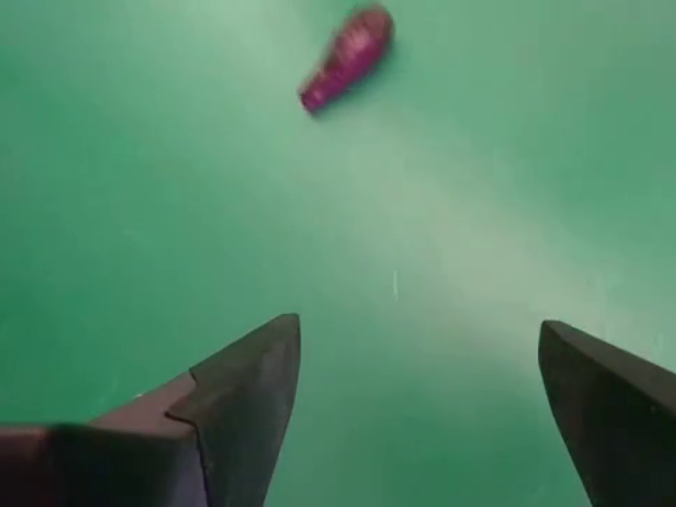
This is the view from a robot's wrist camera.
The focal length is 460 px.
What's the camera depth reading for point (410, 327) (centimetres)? 18.9
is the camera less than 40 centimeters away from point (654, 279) yes
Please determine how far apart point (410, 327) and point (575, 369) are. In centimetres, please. 10.5
